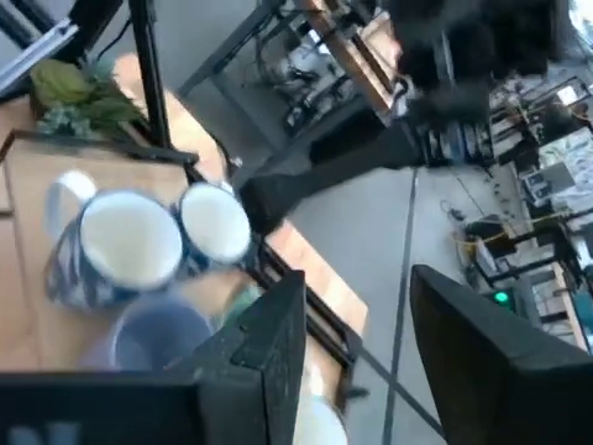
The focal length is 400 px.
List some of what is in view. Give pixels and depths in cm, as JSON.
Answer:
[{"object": "white mugs", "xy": [134, 241], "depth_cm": 31.3}]

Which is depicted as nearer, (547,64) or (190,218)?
(547,64)

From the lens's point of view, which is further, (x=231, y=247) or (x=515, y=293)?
(x=515, y=293)

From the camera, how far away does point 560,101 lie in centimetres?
423.6

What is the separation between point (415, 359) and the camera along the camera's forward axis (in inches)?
104.39

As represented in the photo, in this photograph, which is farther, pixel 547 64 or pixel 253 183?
pixel 253 183

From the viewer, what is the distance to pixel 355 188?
301.1cm

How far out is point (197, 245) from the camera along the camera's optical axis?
1.180 feet

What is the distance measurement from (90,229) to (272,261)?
1.607 ft

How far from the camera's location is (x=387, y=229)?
10.288 feet

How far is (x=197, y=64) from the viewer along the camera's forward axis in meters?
2.196

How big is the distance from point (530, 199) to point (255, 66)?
3371 millimetres

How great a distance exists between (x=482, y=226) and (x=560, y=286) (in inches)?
44.79

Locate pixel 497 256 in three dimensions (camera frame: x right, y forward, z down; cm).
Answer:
(214.0, 420.3, 36.2)

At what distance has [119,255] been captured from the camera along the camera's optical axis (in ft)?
0.986

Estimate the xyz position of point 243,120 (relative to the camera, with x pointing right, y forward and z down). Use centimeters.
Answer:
(-28.5, 220.4, -55.6)

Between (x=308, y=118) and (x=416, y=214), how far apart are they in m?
1.711

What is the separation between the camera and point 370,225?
293.4 centimetres
